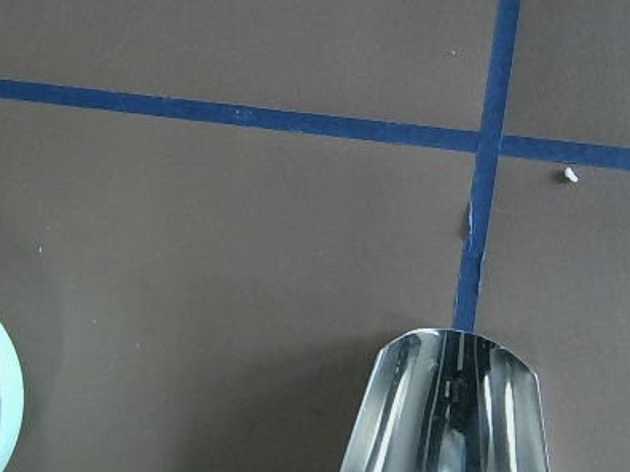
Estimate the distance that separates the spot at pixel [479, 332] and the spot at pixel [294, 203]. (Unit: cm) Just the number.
11
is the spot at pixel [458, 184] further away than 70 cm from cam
no
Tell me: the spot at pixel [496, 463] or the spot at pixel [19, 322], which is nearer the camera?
spot at pixel [496, 463]
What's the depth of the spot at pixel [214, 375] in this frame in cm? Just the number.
36
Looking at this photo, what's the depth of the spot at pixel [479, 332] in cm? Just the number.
35
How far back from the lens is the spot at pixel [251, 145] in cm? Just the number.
37
